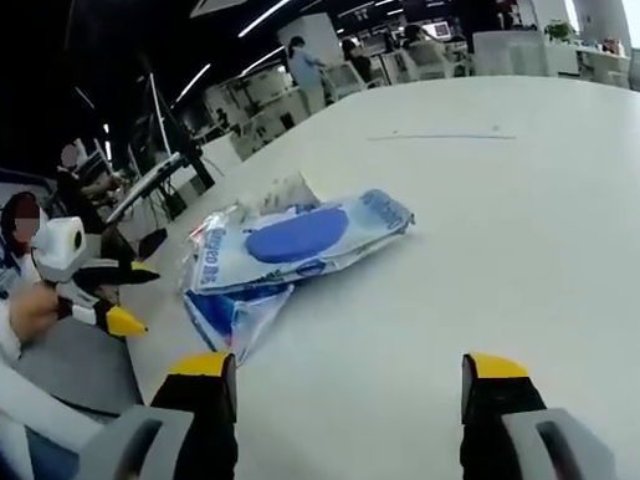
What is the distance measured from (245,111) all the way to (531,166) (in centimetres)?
546.7

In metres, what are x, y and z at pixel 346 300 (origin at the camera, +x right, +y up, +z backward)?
(0.022, -0.051, -0.218)

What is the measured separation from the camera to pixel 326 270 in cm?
22.0

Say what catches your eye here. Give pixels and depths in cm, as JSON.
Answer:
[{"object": "bag", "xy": [292, 243], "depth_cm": 24.6}]

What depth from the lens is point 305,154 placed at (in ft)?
1.896

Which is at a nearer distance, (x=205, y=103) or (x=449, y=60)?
(x=449, y=60)

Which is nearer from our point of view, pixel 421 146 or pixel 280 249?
pixel 280 249

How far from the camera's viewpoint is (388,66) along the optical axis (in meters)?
2.995

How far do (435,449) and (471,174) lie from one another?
291 mm

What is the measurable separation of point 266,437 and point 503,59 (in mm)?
1735

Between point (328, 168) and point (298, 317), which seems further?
point (328, 168)

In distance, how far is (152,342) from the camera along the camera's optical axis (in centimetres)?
28.6

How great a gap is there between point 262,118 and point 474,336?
5.064m

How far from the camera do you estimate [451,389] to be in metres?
0.126

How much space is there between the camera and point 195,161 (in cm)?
76.0

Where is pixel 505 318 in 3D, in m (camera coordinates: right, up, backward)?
(0.125, -0.055, -0.140)

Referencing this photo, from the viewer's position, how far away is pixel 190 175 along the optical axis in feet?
6.332

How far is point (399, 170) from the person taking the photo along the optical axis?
0.349m
